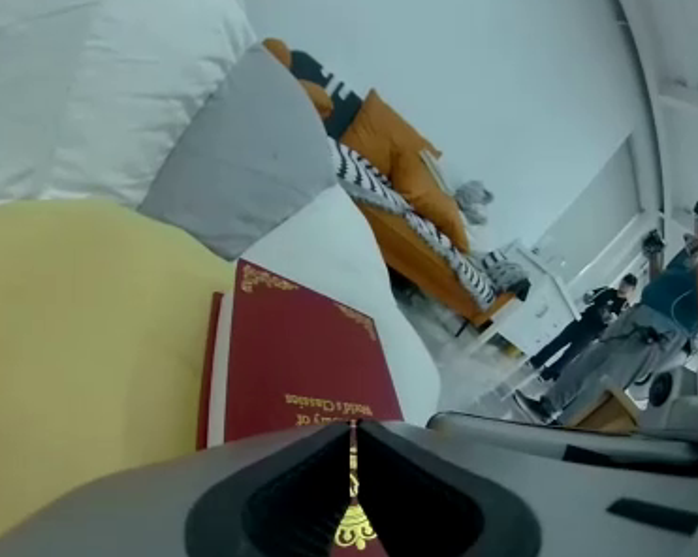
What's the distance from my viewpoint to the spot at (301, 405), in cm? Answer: 18.4 cm.
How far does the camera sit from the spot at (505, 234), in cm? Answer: 214.8 cm.
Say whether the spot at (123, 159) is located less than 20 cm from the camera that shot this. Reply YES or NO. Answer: NO.
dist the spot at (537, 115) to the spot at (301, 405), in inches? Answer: 91.9 in.
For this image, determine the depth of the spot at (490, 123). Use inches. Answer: 63.1 in.
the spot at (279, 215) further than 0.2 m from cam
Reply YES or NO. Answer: YES.
